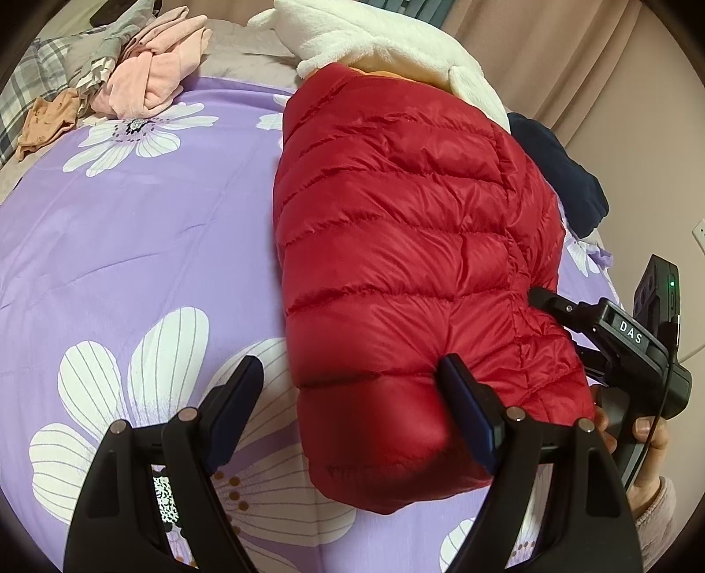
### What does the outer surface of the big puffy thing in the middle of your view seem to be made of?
Shiny quilted synthetic fabric, perhaps nylon

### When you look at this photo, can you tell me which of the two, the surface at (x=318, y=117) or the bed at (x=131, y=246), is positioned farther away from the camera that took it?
The bed at (x=131, y=246)

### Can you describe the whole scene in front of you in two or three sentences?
A folded red quilted item, which looks like a puffer jacket or vest, is held up over a bed with a purple, white-flowered sheet. A black gripper labelled DAS is at the right, with a person's hand on it, and more black gripper parts reach in from the bottom edge. Behind are a fluffy white item, a dark navy cloth, and some pink, tan and plaid fabrics, with beige curtains and a wall beyond.

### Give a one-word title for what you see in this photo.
Laundry

